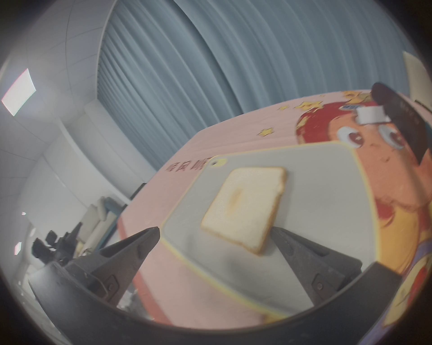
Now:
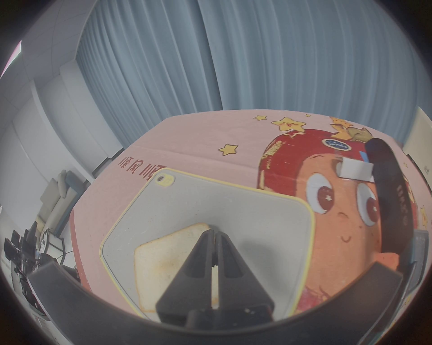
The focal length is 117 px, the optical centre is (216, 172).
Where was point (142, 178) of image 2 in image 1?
[194, 170]
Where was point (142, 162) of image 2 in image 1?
[189, 161]
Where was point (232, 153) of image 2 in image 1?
[270, 133]
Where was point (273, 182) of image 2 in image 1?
[311, 139]
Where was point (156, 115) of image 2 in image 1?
[184, 136]
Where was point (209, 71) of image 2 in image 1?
[225, 85]
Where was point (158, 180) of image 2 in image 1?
[212, 164]
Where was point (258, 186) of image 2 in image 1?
[300, 144]
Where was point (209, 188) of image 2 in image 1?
[261, 155]
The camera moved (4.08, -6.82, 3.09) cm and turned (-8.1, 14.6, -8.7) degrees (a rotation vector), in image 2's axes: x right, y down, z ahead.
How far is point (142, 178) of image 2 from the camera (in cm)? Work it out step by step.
Same point in image 1: (194, 170)
Lens distortion: too large to triangulate
Estimated depth ≈ 22.2 cm
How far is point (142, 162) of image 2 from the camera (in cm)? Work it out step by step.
Same point in image 1: (189, 161)
Lens distortion: too large to triangulate
Estimated depth ≈ 26.9 cm
